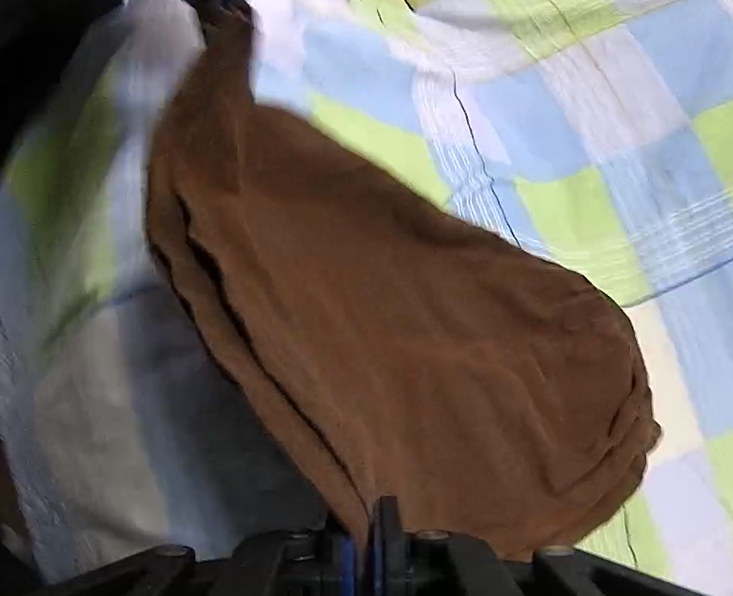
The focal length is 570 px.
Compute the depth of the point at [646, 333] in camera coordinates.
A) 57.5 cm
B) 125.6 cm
A
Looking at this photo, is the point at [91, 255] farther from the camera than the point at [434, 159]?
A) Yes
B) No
B
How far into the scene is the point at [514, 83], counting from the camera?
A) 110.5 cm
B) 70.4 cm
B
